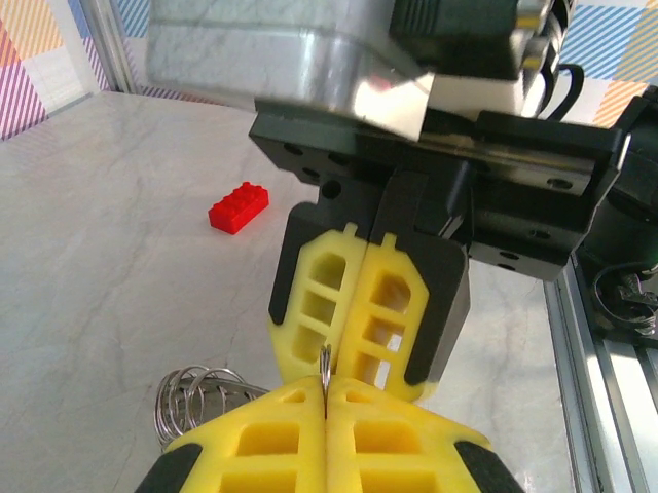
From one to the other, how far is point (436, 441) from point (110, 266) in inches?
14.97

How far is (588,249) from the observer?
36.9 centimetres

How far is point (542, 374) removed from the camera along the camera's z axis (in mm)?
294

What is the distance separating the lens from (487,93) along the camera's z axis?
0.303ft

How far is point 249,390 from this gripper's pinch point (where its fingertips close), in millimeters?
206

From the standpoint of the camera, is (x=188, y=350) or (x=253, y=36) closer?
(x=253, y=36)

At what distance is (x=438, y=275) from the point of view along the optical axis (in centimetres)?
10.1

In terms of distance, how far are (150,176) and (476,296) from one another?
399 mm

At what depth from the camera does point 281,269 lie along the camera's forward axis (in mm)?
122

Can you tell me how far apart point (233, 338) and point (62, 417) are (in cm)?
12.3

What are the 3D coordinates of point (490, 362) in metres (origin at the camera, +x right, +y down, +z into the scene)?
(0.126, 0.086, 0.301)

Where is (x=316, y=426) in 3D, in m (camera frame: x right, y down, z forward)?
(-0.001, 0.031, 0.069)

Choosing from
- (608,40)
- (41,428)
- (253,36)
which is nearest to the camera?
(253,36)

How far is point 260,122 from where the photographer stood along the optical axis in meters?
0.12

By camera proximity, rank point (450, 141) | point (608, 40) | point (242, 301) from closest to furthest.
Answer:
point (450, 141) < point (242, 301) < point (608, 40)

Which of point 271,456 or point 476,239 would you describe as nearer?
point 271,456

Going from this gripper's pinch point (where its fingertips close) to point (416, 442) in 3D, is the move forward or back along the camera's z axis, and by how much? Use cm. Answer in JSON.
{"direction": "back", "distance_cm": 2.6}

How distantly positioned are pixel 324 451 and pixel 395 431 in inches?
0.65

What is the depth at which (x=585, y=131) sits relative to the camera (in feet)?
0.31

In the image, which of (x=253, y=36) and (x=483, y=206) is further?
(x=483, y=206)

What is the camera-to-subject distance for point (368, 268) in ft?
0.36

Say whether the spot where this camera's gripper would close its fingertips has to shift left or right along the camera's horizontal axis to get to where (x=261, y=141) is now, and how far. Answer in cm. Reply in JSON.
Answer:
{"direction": "left", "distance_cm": 2.0}

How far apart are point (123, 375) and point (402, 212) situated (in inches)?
10.54

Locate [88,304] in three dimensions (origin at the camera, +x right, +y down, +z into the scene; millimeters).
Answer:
(-199, 48, 340)

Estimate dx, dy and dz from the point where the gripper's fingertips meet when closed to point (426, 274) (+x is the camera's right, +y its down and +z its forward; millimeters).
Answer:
(25, -28, 9)

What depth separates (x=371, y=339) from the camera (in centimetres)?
11.2

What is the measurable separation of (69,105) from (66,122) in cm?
9.1
